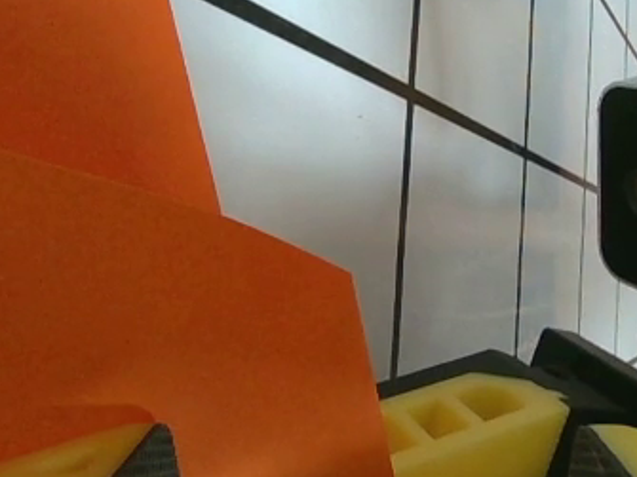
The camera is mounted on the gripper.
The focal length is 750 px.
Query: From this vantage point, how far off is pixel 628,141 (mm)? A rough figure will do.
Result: 134 millimeters
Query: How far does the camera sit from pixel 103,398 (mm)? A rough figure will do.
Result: 86 millimeters
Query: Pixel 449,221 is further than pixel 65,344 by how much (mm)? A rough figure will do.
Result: 127 millimeters
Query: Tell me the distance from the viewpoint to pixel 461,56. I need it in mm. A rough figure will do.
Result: 213 millimeters
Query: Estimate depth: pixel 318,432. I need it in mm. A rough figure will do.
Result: 99 millimeters
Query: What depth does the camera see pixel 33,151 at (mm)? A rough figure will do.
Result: 90 millimeters
